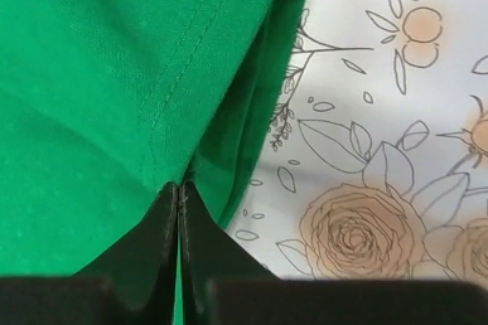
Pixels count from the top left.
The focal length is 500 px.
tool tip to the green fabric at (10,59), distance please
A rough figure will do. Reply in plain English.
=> 10 centimeters from the fingertips.
